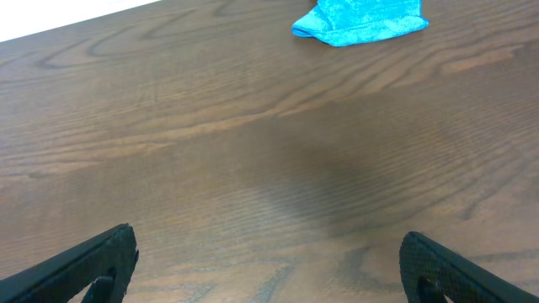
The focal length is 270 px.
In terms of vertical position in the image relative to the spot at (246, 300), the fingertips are further up.
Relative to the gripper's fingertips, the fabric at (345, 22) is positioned 115 millimeters to the right, 77 millimeters up and 379 millimeters forward.
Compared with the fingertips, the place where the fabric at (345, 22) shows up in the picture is higher.
